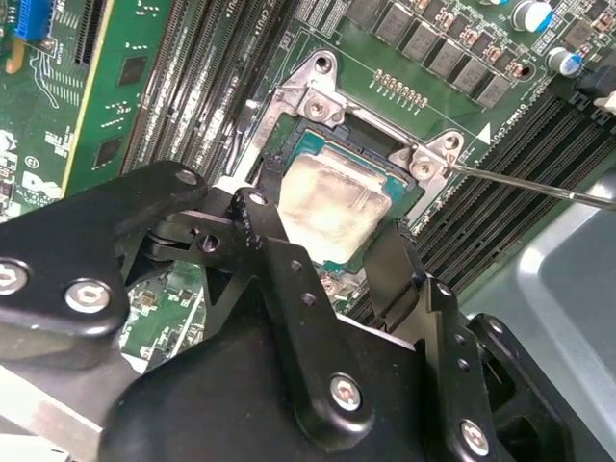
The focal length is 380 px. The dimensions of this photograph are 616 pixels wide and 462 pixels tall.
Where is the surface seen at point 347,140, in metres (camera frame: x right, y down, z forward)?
(0.015, -0.033, 0.141)

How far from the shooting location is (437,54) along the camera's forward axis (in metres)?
0.123

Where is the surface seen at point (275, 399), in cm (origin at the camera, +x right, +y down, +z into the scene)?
(-0.5, 2.8, 6.2)

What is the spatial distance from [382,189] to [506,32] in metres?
0.065

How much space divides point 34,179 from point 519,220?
203mm

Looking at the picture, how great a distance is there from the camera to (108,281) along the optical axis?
63 mm

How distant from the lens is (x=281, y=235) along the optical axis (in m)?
0.101

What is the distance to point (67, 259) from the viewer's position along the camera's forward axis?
63 mm

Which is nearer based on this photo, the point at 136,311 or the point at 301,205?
the point at 301,205

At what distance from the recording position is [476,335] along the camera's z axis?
10.8 cm

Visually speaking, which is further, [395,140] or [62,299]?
[395,140]

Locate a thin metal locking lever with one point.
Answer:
(539, 186)

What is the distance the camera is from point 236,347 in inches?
2.65

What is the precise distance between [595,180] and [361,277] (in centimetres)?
10.4

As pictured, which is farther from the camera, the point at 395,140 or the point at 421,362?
the point at 395,140

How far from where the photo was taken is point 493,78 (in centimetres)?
12.7

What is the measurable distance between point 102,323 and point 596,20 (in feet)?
0.524

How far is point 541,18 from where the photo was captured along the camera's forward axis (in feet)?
0.369
